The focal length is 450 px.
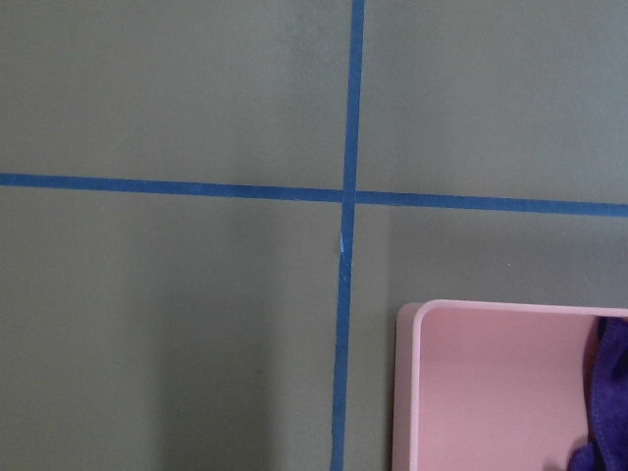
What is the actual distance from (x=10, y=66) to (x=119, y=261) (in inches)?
7.29

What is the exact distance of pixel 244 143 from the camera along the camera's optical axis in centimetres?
36.5

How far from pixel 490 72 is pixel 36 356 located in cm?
42.5

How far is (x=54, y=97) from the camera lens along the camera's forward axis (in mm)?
367

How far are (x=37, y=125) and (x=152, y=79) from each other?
0.326 feet

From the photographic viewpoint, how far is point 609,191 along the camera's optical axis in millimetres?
362

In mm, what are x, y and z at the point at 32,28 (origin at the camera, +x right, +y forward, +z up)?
(-232, 371, 169)

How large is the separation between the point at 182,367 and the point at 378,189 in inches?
8.17

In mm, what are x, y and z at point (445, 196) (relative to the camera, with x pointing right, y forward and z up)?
(104, 362, 30)

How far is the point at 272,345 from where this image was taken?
1.160ft

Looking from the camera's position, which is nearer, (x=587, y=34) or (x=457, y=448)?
(x=457, y=448)

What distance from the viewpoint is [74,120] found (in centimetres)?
36.6

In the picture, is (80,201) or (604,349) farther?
(80,201)

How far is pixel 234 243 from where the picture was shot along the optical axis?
1.178ft

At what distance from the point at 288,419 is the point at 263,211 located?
163mm

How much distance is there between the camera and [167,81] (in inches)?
14.48

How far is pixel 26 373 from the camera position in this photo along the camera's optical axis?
35.2 centimetres

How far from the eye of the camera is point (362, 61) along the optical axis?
14.53 inches

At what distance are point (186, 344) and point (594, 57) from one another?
0.401 metres

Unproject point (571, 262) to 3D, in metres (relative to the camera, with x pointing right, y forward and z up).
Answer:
(0.202, 0.358, -0.023)
